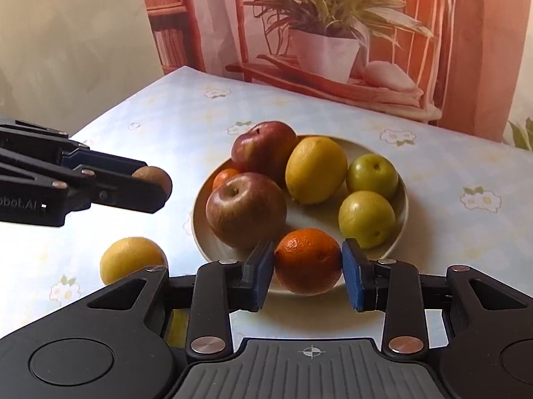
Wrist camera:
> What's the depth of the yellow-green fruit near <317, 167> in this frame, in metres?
It's about 0.29 m away.
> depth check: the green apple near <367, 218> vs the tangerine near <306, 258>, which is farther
The green apple, by depth.
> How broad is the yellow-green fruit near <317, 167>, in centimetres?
About 5 cm across.
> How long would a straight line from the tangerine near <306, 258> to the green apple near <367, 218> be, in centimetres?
Just about 13 cm.
